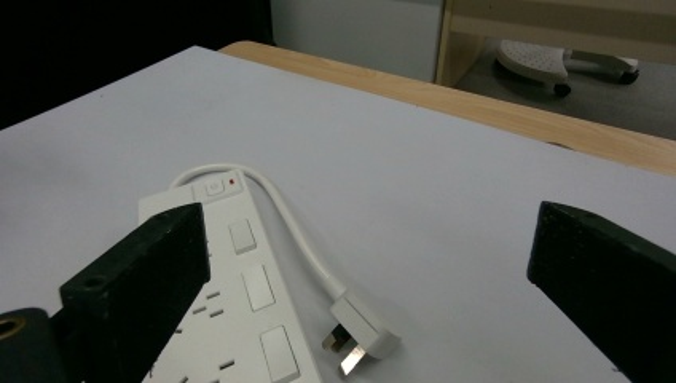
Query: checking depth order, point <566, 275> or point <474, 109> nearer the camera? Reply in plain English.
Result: Point <566, 275> sits closer.
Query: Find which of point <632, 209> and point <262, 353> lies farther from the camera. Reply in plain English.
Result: Point <632, 209>.
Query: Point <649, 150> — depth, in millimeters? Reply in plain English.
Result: Approximately 339 mm.
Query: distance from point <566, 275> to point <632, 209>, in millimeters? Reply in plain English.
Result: It comes to 250 mm.
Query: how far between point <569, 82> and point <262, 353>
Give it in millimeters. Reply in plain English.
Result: That's roughly 1900 mm.
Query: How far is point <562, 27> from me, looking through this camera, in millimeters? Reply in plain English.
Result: Depth: 1069 mm.
